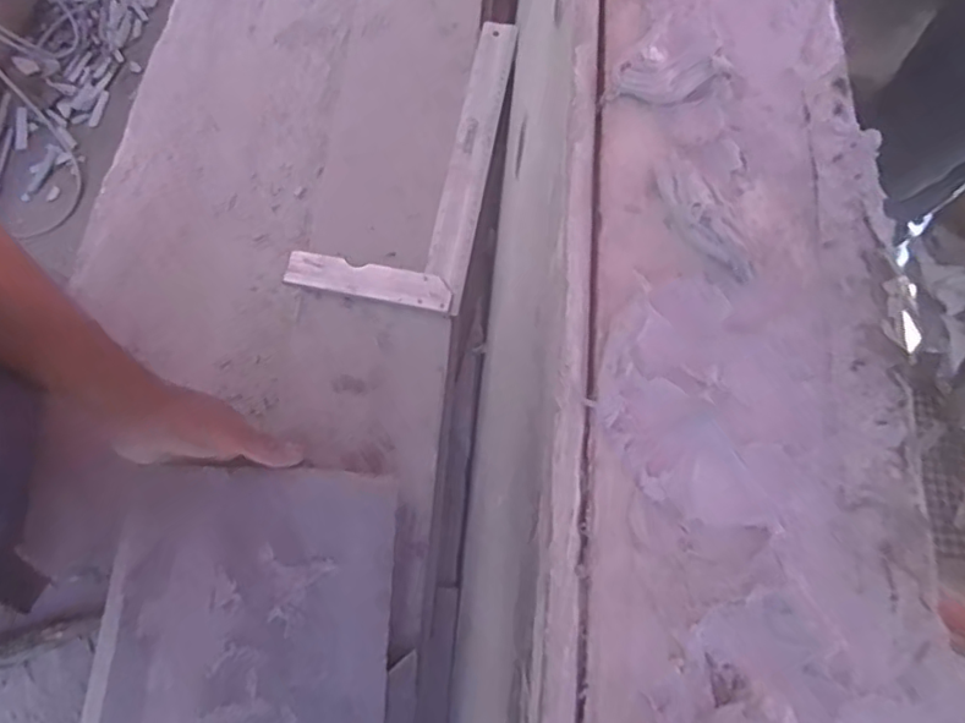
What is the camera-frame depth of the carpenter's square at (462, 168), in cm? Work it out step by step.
Edge pixels: (487, 22), (423, 312)
Actual size across the line of sight ≈ 30.3 cm
Size in pixels = √((487 - 423)² + (312 - 22)²) = 297 px
Focal length ≈ 680 px
Depth = focal length × actual size / size in pixels = 680 × 30.3 / 297 = 69.4 cm
